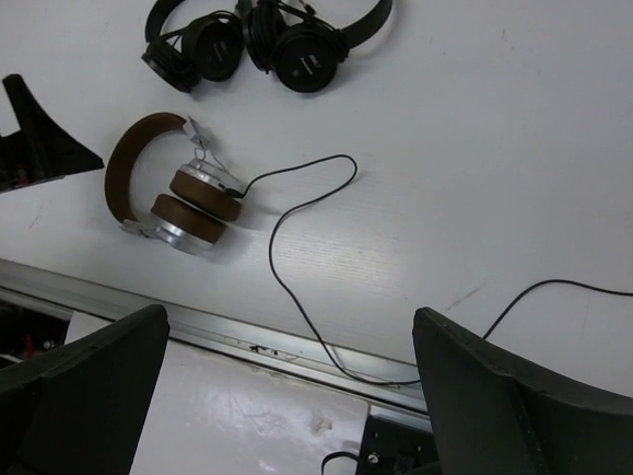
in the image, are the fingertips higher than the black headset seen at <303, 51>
no
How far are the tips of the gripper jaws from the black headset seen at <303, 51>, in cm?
38.0 centimeters
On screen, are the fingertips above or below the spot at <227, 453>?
above
